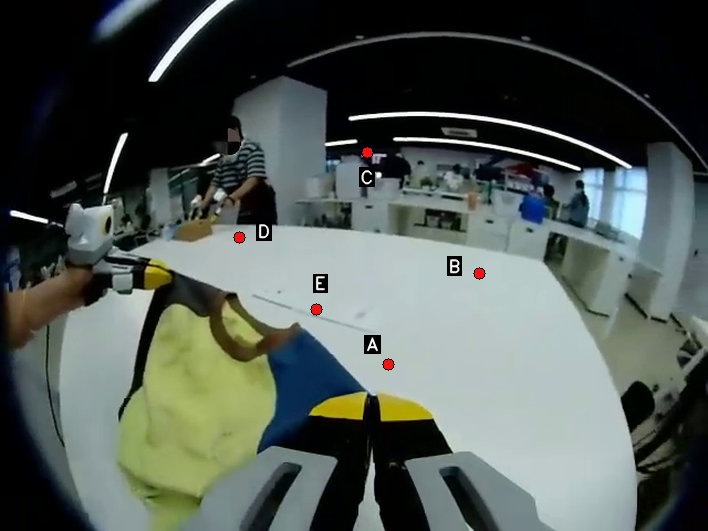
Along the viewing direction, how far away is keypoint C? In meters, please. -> 4.702 m
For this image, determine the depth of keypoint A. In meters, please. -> 0.297 m
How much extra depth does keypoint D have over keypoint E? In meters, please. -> 0.527 m
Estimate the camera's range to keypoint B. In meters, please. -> 0.541 m
